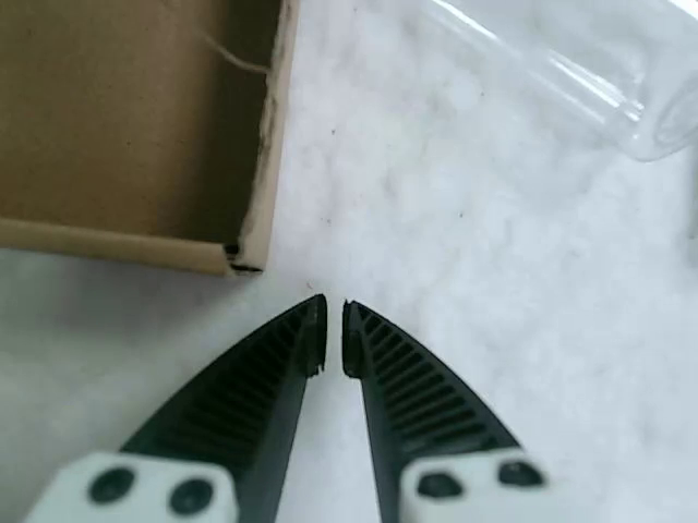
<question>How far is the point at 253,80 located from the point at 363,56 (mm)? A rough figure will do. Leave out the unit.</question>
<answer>33</answer>
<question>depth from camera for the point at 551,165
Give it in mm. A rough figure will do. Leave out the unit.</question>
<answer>145</answer>
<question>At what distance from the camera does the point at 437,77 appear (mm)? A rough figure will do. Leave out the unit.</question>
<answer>145</answer>
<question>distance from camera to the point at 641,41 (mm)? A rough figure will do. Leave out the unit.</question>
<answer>147</answer>
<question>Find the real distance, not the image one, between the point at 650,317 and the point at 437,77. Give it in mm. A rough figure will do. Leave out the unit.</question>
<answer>93</answer>
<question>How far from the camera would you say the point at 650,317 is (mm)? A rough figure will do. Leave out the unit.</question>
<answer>144</answer>
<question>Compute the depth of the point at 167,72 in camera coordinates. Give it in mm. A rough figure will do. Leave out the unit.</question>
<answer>142</answer>
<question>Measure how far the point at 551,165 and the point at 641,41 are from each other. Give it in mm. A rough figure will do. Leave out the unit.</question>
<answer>46</answer>
